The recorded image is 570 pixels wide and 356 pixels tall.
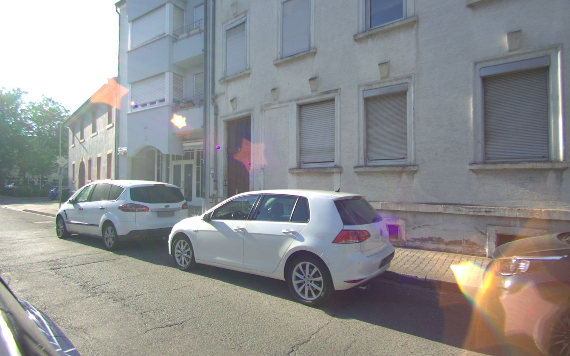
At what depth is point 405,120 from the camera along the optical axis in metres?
6.75

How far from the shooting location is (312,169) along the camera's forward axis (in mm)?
7980

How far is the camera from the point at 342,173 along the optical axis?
7.50 m

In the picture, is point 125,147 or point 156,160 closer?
point 125,147

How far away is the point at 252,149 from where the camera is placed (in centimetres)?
936

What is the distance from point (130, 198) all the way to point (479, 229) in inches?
286

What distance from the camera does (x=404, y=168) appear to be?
21.6 feet

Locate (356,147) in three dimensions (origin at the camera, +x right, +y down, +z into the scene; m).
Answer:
(1.86, -0.71, 7.29)

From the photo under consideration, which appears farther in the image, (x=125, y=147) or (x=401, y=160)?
(x=125, y=147)

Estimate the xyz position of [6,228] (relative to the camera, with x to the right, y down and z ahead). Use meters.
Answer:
(-8.96, 1.65, 9.67)

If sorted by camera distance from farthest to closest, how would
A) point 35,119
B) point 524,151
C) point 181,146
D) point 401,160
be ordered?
point 35,119
point 181,146
point 401,160
point 524,151

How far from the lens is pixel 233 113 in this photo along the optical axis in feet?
32.8

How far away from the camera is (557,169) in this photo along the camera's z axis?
5.09 meters

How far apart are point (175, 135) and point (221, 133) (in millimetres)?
2850

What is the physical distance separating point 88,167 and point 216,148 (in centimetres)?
1517

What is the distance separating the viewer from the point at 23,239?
7.73 metres

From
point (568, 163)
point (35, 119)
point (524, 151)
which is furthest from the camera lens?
point (35, 119)

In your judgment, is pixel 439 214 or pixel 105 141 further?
pixel 105 141

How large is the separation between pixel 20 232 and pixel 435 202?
1136 centimetres

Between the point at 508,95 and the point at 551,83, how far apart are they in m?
0.61

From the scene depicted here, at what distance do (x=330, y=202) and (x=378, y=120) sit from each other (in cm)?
405

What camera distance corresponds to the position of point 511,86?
5592 mm

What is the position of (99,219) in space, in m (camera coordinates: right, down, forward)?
(-4.35, 1.00, 7.11)
